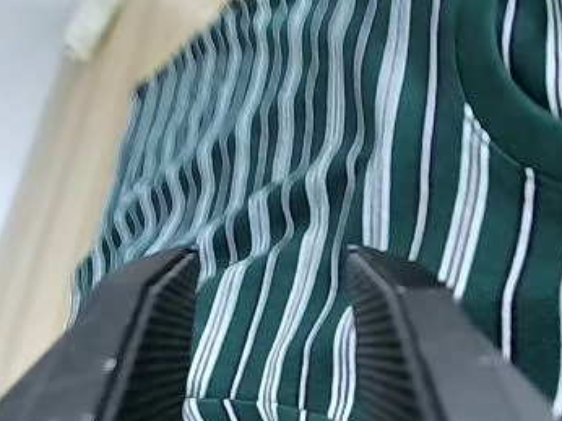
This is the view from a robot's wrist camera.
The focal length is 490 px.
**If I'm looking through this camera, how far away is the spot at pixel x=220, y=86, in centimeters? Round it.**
roughly 32 cm

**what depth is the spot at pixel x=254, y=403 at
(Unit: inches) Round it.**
roughly 8 in

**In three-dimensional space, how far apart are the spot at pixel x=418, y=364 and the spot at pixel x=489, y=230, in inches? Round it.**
roughly 4 in

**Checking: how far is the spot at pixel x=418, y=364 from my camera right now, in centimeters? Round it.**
roughly 6 cm

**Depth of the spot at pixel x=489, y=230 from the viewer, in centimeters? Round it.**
roughly 15 cm

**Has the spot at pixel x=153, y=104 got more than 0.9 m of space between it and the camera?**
no

